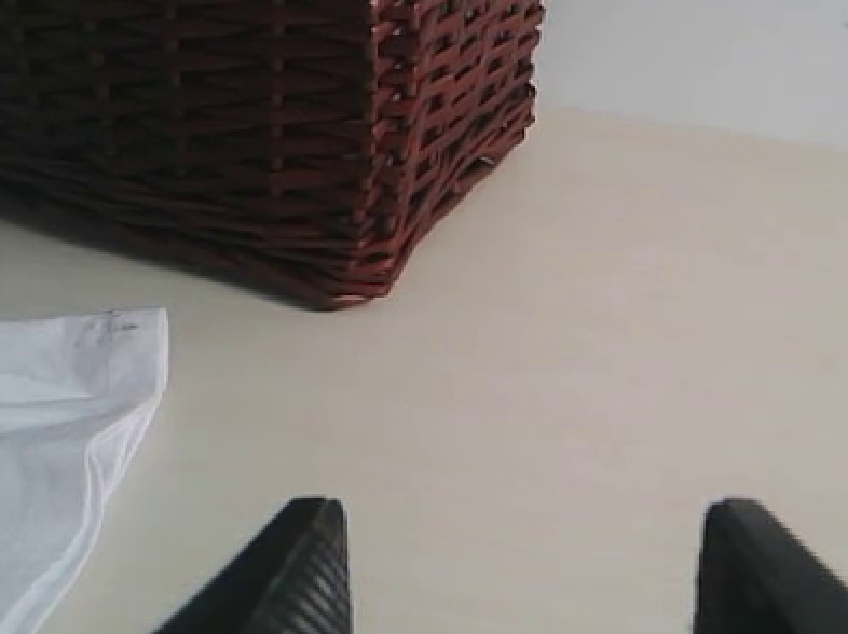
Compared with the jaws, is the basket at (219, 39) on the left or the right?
left

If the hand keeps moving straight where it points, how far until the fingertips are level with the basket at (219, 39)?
31.8 centimeters

